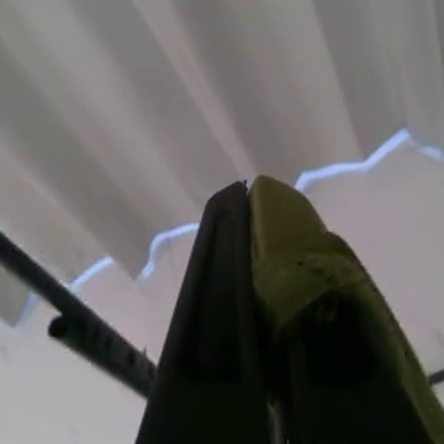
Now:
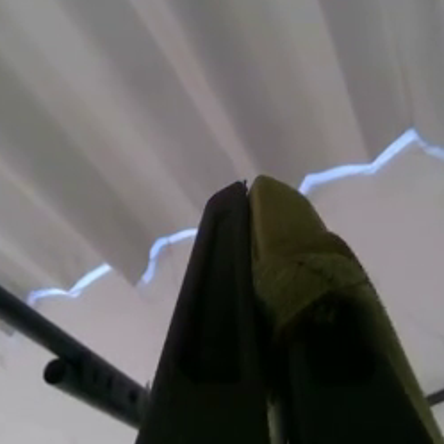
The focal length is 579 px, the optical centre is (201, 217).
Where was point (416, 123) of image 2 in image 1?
[408, 123]
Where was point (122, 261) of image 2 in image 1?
[123, 254]
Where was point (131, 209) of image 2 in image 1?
[132, 203]
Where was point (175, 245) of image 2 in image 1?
[175, 239]
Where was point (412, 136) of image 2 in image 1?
[404, 135]
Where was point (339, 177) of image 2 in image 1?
[334, 174]
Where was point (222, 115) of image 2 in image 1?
[220, 110]
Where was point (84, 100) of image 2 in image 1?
[89, 95]
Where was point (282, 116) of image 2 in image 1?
[278, 114]
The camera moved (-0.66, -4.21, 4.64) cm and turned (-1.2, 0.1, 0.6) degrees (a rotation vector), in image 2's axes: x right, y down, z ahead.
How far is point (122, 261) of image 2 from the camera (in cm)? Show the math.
Same point in image 1: (123, 254)
Lens distortion: small
Corrected for the turn = (123, 254) rotated by (1.2, -0.1, -0.6) degrees = (122, 243)
Shift in y = 243 - 261 = -18 px
Pixels from centre = 243 - 217 = 26 px
Depth = (focal length * move down - pixels from centre * move ahead) / shift = (579 * (-4.21) - 26 * 4.64) / (-18) = (-2437.59 - 120.64) / (-18) = -2558.23 / (-18) = 142.1 cm
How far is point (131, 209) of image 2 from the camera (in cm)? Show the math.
Same point in image 1: (132, 203)
Lens distortion: small
Corrected for the turn = (132, 203) rotated by (1.2, -0.1, -0.6) degrees = (131, 192)
Shift in y = 192 - 209 = -17 px
Pixels from centre = 192 - 217 = -25 px
Depth = (focal length * move down - pixels from centre * move ahead) / shift = (579 * (-4.21) - (-25) * 4.64) / (-17) = (-2437.59 - (-116)) / (-17) = -2321.59 / (-17) = 136.6 cm
